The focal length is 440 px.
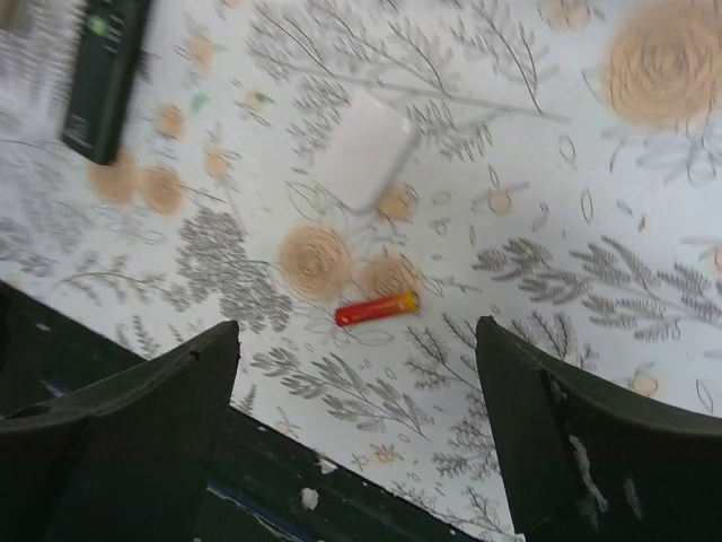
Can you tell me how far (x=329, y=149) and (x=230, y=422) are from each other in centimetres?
18.4

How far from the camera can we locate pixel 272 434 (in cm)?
27.3

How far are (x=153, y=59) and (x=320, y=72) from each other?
10.3 centimetres

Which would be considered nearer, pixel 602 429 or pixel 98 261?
pixel 602 429

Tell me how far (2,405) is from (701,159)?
0.503 m

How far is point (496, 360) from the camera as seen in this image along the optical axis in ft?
0.421

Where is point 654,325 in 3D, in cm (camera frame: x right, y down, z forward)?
(12.1, 2.1, 18.1)

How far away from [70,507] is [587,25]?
211 mm

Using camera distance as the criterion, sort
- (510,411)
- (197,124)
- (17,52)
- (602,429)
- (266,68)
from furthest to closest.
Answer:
(17,52), (197,124), (266,68), (510,411), (602,429)

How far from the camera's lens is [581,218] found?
0.183m

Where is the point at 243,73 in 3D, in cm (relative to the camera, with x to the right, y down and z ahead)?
(-6.0, -10.3, 22.5)

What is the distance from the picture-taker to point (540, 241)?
0.190 meters

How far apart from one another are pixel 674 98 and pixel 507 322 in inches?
4.25

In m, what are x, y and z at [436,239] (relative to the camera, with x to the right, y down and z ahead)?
(0.035, -0.017, 0.207)

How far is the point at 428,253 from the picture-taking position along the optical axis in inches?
8.25

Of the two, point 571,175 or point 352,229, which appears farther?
point 352,229

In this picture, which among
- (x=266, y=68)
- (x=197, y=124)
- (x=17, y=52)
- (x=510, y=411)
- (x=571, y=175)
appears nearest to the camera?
(x=510, y=411)

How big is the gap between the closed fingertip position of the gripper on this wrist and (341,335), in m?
0.089

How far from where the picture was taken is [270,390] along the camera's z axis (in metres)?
0.262

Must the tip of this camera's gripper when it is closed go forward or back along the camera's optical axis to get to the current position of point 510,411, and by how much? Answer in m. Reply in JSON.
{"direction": "back", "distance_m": 0.032}

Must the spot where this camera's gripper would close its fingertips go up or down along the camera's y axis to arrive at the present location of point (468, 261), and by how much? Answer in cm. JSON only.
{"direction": "up", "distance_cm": 2.6}

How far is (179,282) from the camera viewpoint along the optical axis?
0.270m

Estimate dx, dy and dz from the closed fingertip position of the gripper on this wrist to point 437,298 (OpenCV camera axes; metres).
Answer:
(0.038, -0.008, 0.064)

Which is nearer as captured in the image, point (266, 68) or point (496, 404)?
point (496, 404)

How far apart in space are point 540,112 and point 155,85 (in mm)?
204

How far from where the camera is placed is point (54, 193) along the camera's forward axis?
0.293 metres

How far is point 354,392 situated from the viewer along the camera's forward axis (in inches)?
9.49
